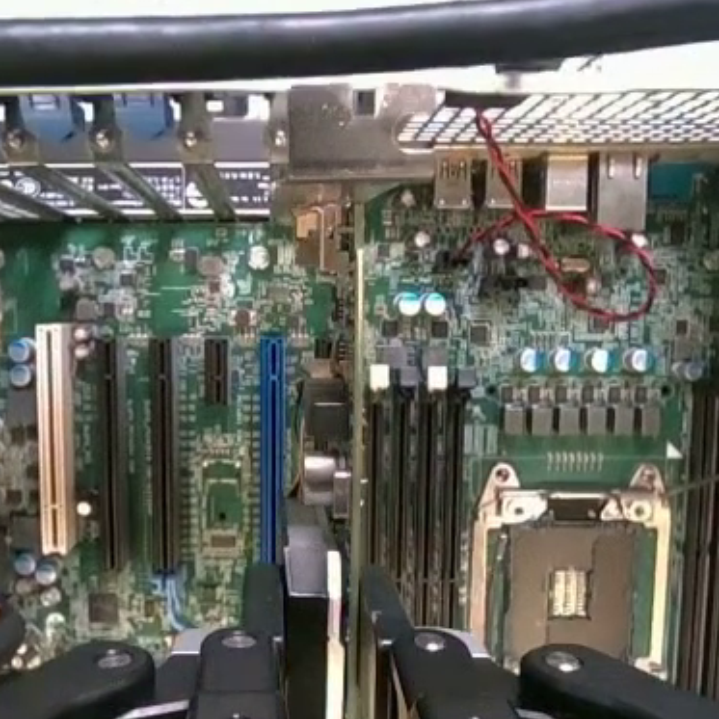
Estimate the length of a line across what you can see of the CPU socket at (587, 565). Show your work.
True size ≈ 7.7 cm
Endpoints: (469, 560), (667, 570)
Size in the image = √((667 − 469)² + (570 − 560)²) = 198 px
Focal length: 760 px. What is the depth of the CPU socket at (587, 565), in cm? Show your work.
Depth = focal length × true size ÷ size in the image = 760 × 7.7 ÷ 198 = 29.6 cm
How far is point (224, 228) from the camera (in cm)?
28.5
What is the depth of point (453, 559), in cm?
28.9
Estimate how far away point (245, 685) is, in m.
0.098
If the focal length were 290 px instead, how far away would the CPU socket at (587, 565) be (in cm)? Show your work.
Depth = focal length × true size ÷ size in the image = 290 × 7.7 ÷ 198 = 11.3 cm
